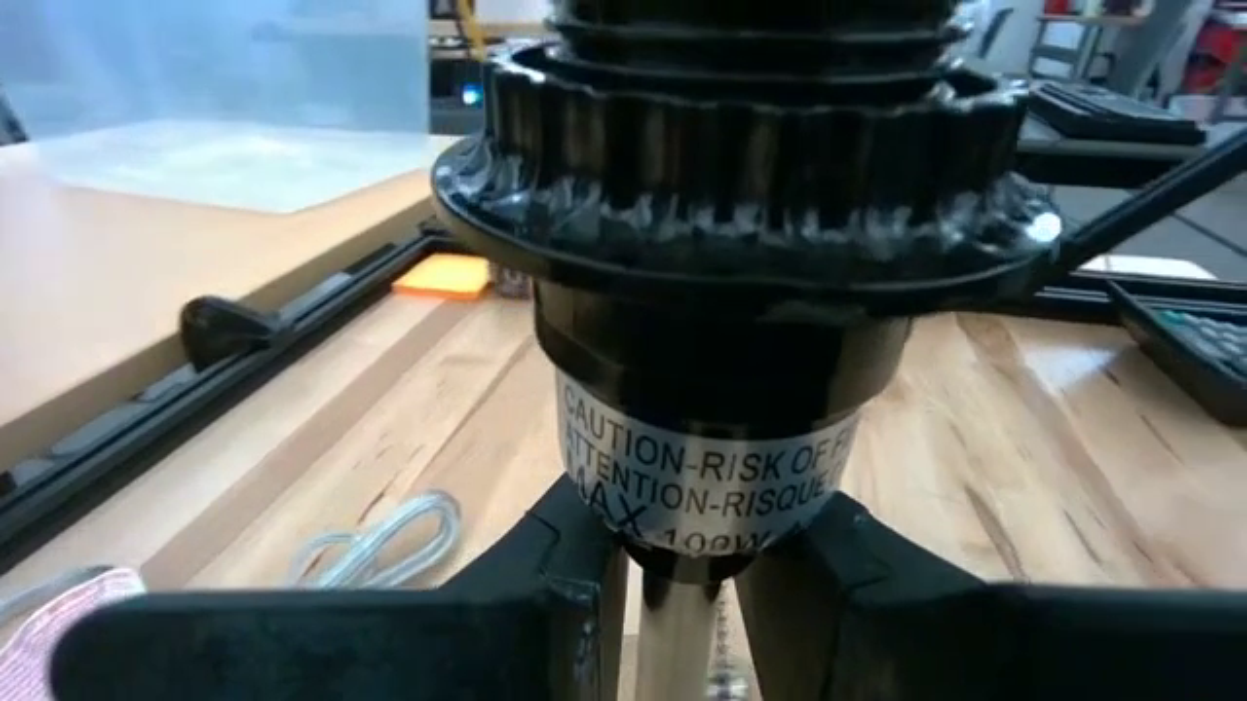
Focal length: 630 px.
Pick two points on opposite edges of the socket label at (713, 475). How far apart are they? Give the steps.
True size ≈ 3.2 cm
Endpoints: (562, 455), (832, 492)
Size in pixels = sqrt((832 - 562)^2 + (492 - 455)^2) = 273 px
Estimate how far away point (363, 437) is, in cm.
32.0
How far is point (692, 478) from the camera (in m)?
0.065
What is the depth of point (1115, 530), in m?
0.277
